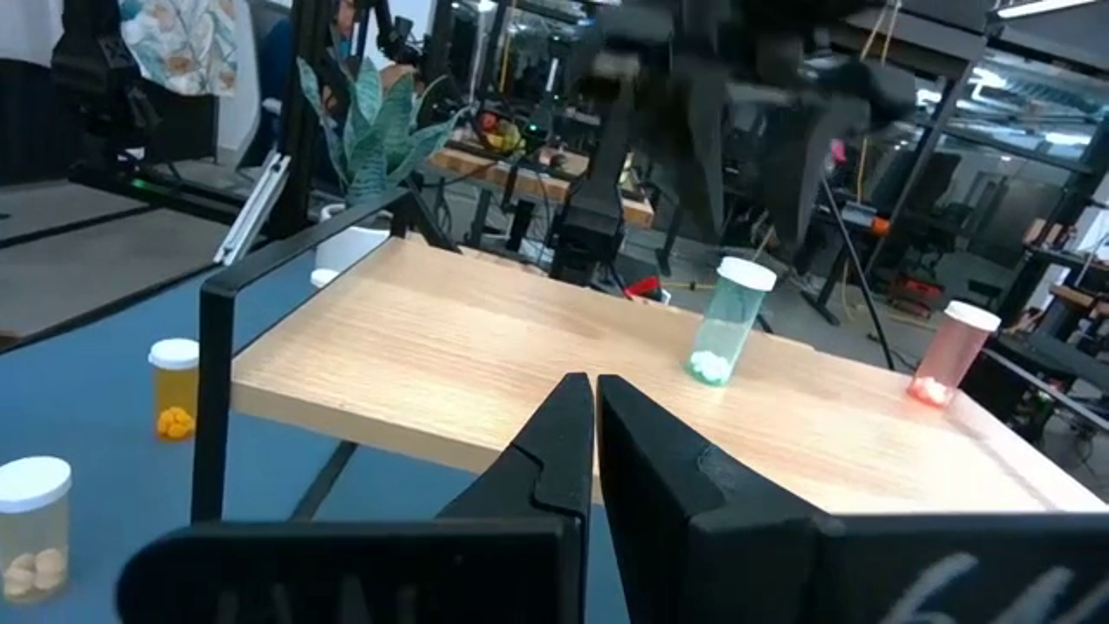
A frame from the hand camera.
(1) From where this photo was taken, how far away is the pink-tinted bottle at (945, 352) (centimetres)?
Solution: 33.5 cm.
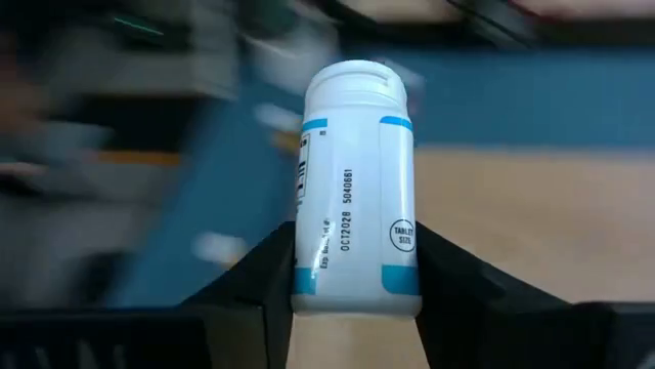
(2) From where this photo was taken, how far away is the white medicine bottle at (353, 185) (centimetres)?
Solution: 9.3 cm.
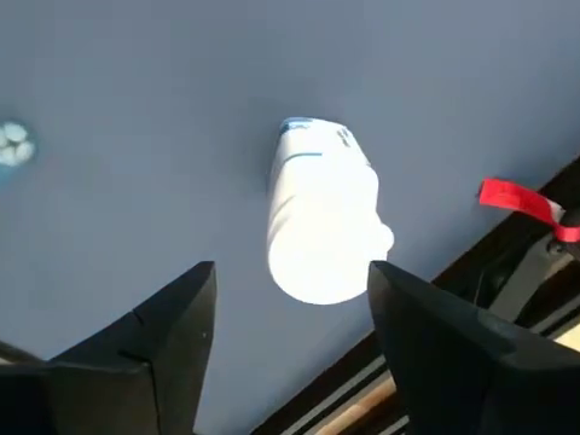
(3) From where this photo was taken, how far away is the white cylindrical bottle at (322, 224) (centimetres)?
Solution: 12.8 cm.
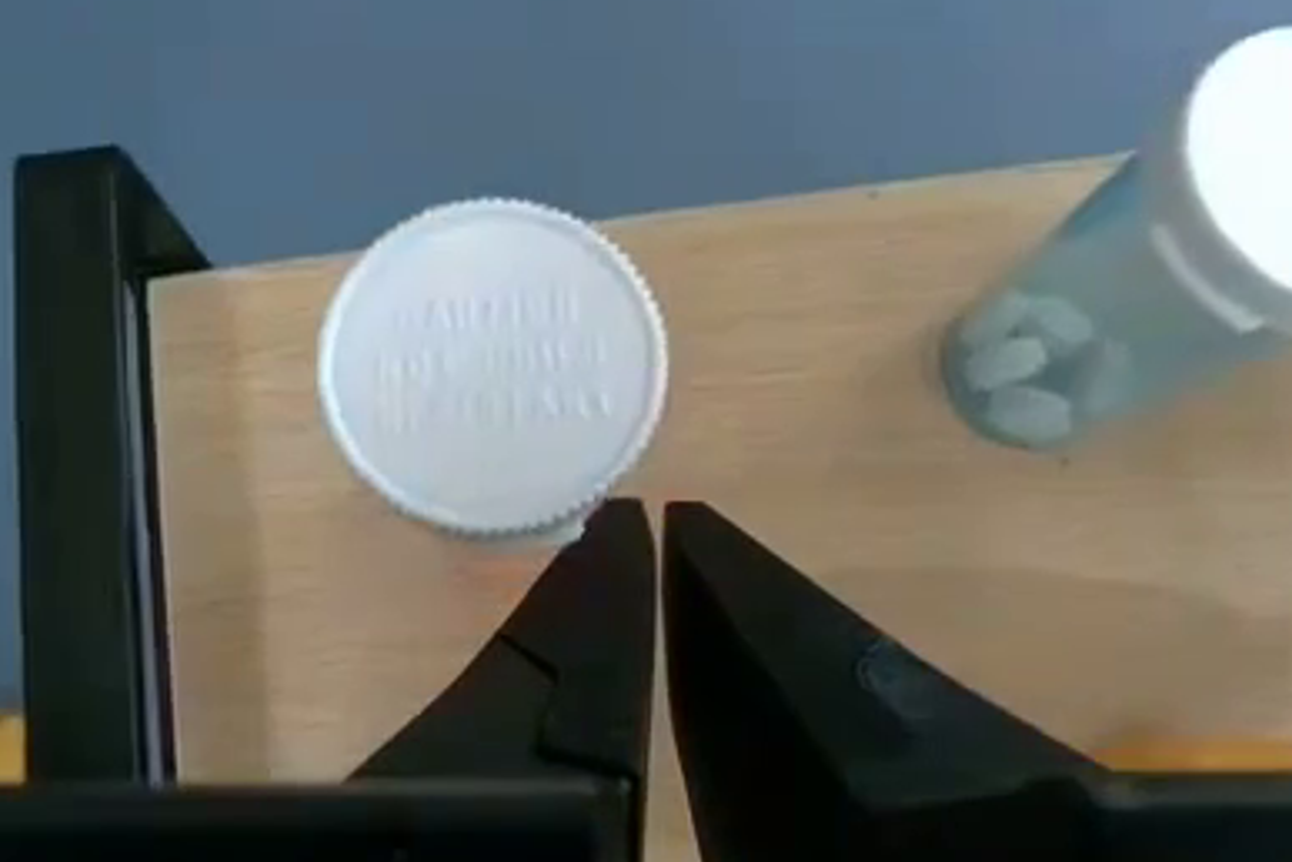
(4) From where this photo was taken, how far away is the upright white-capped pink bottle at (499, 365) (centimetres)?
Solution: 8.5 cm.
